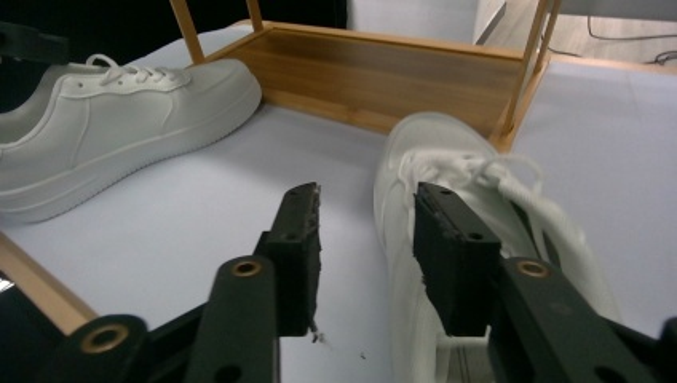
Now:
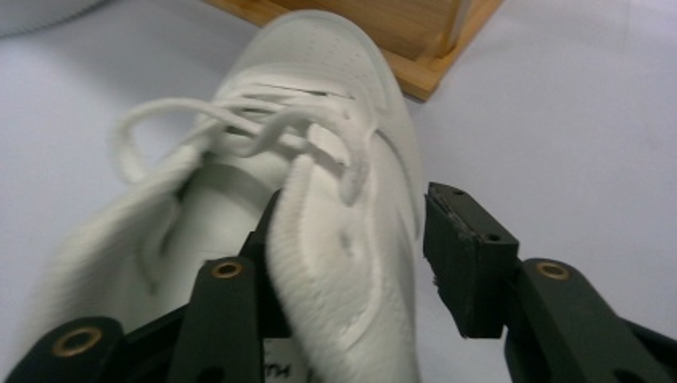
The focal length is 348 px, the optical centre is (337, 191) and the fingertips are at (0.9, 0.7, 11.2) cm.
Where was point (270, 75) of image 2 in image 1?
[434, 150]
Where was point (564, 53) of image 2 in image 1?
[595, 123]
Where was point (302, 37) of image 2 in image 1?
[429, 129]
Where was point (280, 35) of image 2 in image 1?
[411, 129]
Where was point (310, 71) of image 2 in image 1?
[448, 147]
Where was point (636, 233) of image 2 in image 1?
out of view
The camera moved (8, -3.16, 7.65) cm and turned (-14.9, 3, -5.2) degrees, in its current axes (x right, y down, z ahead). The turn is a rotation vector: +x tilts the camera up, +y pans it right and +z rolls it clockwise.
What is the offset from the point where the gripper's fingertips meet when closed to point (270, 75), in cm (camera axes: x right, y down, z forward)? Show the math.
Same point in image 1: (434, 150)
Lens distortion: small
Corrected for the turn = (434, 150) rotated by (14.9, -3, 5.2) degrees = (428, 63)
Parallax in x = 428 - 270 = 158 px
Pixels from centre = 428 - 337 = 91 px
Depth = (focal length * move right - pixels from centre * move ahead) / parallax = (348 * 8 - 91 * 7.65) / 158 = (2784 - 696.15) / 158 = 2087.85 / 158 = 13.2 cm
Right of the camera = (x - centre x) * depth / focal length = (270 - 337) * 13.2 / 348 = -2.5 cm
Down from the camera = (y - centre y) * depth / focal length = (75 - 191) * 13.2 / 348 = -4.4 cm
From the fingertips = (right, down, depth) - fingertips = (-2.5, -4.4, 13.2) - (0.9, 0.7, 11.2) = (-3.4, -5.1, 2.0) cm
If I closed now, would that point be between the fingertips? no
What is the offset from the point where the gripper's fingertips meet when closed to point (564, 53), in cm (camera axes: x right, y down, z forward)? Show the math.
Same point in image 1: (595, 123)
Lens distortion: small
Corrected for the turn = (595, 123) rotated by (14.9, -3, 5.2) degrees = (596, 52)
Parallax in x = 596 - 564 = 32 px
Pixels from centre = 596 - 337 = 259 px
Depth = (focal length * move right - pixels from centre * move ahead) / parallax = (348 * 8 - 259 * 7.65) / 32 = (2784 - 1981.35) / 32 = 802.65 / 32 = 25.1 cm
Right of the camera = (x - centre x) * depth / focal length = (564 - 337) * 25.1 / 348 = 16.4 cm
Down from the camera = (y - centre y) * depth / focal length = (53 - 191) * 25.1 / 348 = -10.0 cm
From the fingertips = (right, down, depth) - fingertips = (16.4, -10.0, 25.1) - (0.9, 0.7, 11.2) = (15.5, -10.7, 13.9) cm
If I closed now, would that point be between the fingertips? no
